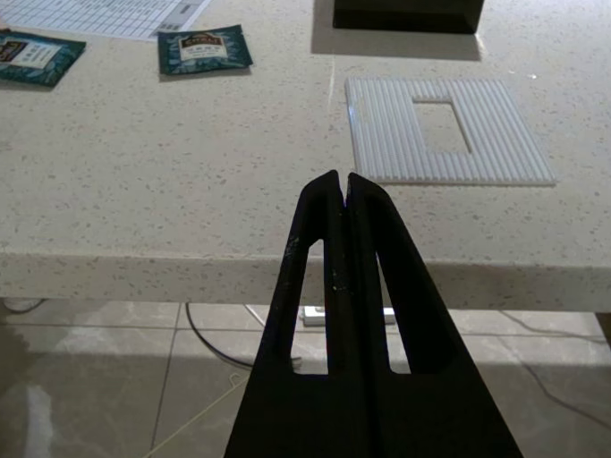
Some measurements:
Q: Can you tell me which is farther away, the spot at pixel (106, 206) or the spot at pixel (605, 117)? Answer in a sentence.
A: It would be the spot at pixel (605, 117).
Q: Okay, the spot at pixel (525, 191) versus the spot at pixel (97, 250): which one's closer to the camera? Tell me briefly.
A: Should be the spot at pixel (97, 250).
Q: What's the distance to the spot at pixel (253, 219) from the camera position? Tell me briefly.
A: 34.1 cm, roughly.
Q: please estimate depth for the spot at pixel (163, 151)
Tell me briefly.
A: About 38.8 cm.
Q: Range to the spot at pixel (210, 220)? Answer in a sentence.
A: I'd say 33.8 cm.
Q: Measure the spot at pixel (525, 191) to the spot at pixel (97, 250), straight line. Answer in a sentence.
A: They're about 26.3 cm apart.
